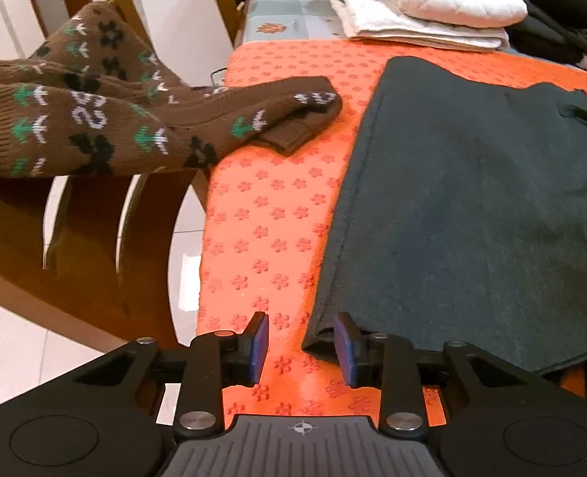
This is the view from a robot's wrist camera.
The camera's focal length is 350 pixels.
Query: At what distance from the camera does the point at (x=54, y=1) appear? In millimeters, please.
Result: 2152mm
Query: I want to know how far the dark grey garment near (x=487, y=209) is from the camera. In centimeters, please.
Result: 25.0cm
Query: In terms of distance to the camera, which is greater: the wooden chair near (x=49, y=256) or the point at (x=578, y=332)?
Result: The wooden chair near (x=49, y=256)
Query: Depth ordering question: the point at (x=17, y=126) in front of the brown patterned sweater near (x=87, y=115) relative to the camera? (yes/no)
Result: Yes
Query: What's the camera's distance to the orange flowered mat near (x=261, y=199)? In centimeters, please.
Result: 27.2cm
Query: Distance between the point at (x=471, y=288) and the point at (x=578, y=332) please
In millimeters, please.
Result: 95mm
